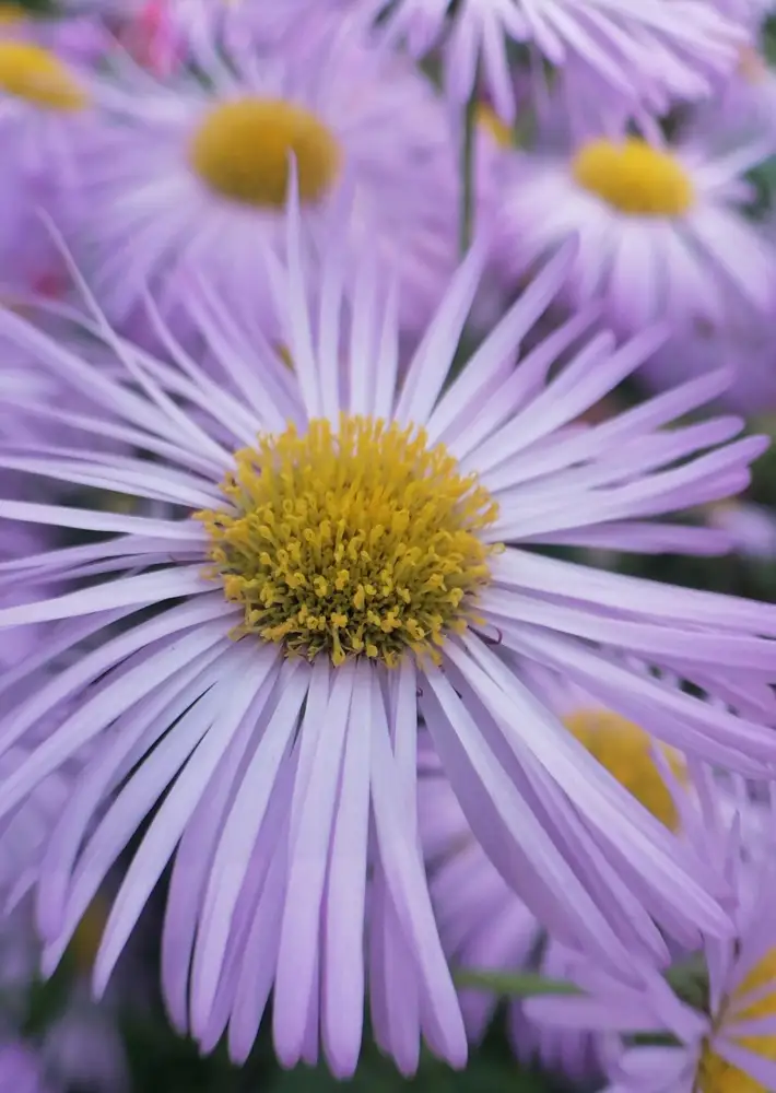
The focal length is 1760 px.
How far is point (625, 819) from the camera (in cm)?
8.8
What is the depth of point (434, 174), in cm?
14.2
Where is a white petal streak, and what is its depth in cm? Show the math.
Position in the image: (348, 890)
Opposite edges: (338, 1073), (361, 663)
Size in pixels = sqrt((361 - 338)**2 + (1073 - 663)**2) = 411 px
Actual size ~ 2.0 cm
Distance = focal length * actual size / size in pixels = 1760 * 2.0 / 411 = 8.6 cm
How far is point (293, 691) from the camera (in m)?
0.096
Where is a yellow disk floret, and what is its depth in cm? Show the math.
Position in the image: (352, 540)
Opposite edges: (206, 525), (488, 555)
Size in pixels = sqrt((488 - 206)**2 + (555 - 525)**2) = 284 px
Actual size ~ 1.6 cm
Distance = focal length * actual size / size in pixels = 1760 * 1.6 / 284 = 9.9 cm
